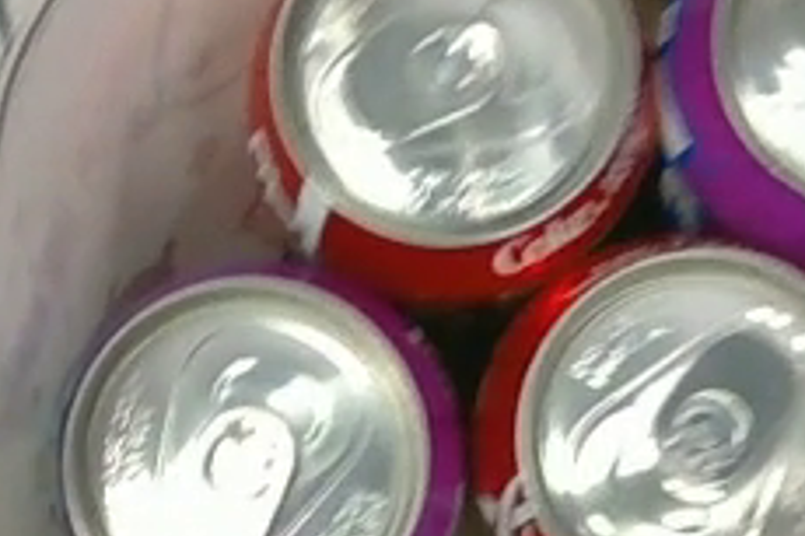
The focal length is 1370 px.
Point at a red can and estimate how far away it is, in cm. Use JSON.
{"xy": [460, 82], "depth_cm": 20.2}
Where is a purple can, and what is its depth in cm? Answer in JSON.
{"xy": [260, 460], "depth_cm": 20.0}
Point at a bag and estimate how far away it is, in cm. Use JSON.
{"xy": [110, 29], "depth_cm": 19.2}
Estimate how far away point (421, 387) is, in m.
0.20
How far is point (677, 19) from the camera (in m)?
0.21
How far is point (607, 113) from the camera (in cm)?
20.2
